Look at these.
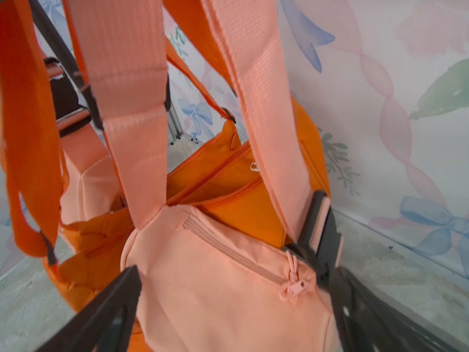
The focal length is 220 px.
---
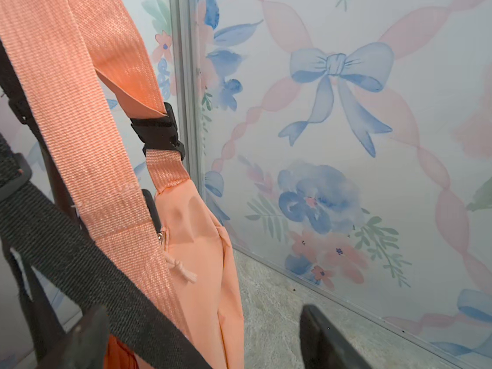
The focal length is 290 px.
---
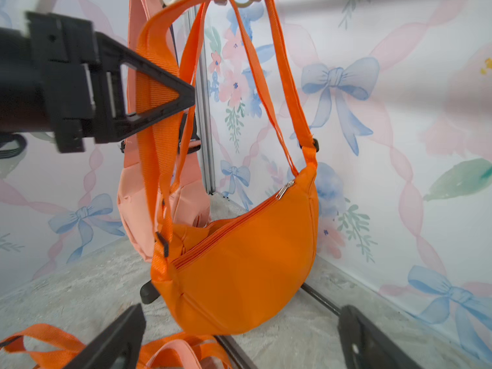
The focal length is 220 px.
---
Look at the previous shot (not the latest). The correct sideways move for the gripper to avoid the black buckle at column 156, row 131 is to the right.
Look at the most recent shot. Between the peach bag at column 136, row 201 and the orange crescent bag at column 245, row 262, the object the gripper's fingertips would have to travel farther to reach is the peach bag.
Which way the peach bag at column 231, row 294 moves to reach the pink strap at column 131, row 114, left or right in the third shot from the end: left.
